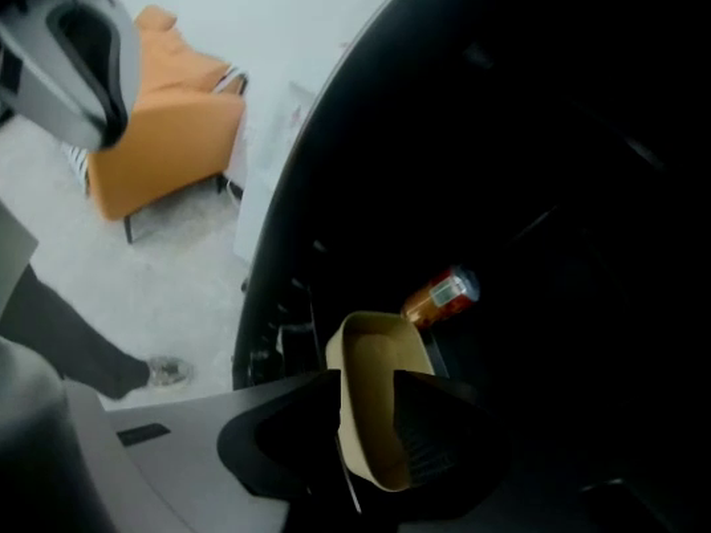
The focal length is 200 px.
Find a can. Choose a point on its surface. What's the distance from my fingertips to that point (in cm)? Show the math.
Where the fingertips would meet: at (361, 366), depth: about 10.7 cm
Can: at (452, 291), depth: about 24.6 cm
Forward = object depth - fingertip depth = 24.6 - 10.7 = 13.9 cm
Right of the fingertips: about 10.9 cm
Down from the fingertips: about -2.9 cm
Straight-line distance = sqrt(forward^2 + right^2 + down^2) = sqrt(13.9^2 + 10.9^2 + (-2.9)^2) = 17.9 cm
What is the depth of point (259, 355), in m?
0.421
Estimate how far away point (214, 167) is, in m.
0.758
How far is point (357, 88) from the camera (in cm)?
10.1
